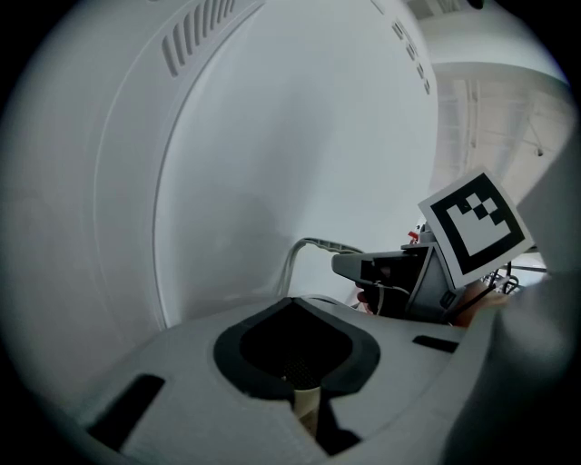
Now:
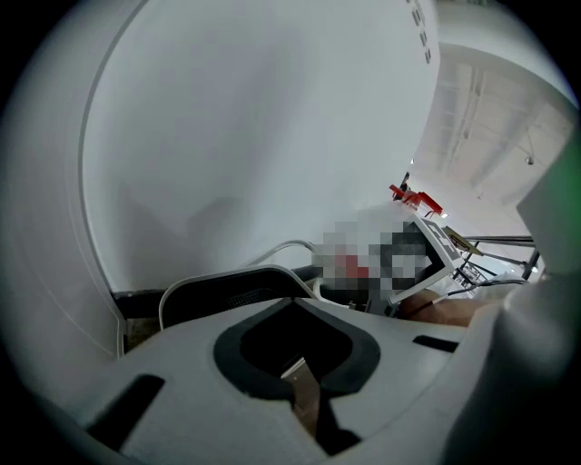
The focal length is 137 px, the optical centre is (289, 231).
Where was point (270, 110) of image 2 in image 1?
[311, 210]
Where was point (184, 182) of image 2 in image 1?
[250, 272]
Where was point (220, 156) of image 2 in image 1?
[276, 252]
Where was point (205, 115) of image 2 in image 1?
[265, 225]
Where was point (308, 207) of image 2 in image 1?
hidden
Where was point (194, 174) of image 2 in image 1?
[257, 267]
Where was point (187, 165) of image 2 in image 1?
[252, 262]
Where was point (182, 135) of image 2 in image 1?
[248, 242]
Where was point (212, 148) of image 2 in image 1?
[271, 247]
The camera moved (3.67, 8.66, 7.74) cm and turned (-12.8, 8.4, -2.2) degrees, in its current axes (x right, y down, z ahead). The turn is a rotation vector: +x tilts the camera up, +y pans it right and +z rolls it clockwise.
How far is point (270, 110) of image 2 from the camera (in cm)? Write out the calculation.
Match in image 1: (311, 210)
Lens distortion: too large to triangulate
Depth ≈ 16.5 cm
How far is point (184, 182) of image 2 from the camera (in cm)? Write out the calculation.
Match in image 1: (250, 272)
Lens distortion: too large to triangulate
Depth ≈ 15.6 cm
